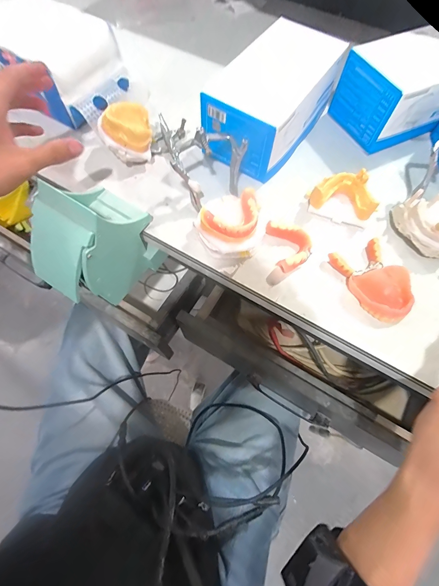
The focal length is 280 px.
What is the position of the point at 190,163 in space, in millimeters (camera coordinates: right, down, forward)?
(-40, -176, 387)

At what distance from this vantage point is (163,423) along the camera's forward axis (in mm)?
556

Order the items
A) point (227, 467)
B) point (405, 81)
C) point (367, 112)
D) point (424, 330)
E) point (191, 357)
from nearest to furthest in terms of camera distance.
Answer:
1. point (424, 330)
2. point (405, 81)
3. point (367, 112)
4. point (227, 467)
5. point (191, 357)

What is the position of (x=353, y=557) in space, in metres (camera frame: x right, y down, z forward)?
(0.119, 0.235, 0.252)

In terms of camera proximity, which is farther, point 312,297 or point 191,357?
point 191,357

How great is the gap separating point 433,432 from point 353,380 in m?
0.212

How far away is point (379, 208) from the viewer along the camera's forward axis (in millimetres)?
356

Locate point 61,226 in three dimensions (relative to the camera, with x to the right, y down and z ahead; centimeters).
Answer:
(-15.3, -6.5, 27.5)

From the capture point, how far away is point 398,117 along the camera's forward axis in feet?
1.146

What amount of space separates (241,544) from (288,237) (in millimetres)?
409

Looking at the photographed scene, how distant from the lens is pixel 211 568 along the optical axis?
37.2 cm

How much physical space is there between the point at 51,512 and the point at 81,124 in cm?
54.9

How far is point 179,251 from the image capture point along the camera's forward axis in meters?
0.330

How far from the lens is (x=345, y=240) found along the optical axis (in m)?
0.337

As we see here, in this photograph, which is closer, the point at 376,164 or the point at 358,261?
the point at 358,261

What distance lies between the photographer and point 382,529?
241 mm

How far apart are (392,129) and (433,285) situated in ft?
0.684

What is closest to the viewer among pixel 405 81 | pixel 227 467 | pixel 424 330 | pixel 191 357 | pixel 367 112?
pixel 424 330

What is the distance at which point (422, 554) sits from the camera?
23.2cm

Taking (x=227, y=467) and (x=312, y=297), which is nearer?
(x=312, y=297)

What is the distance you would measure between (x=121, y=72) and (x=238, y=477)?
62.2cm

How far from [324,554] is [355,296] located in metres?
0.233

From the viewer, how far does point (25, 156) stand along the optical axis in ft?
0.834
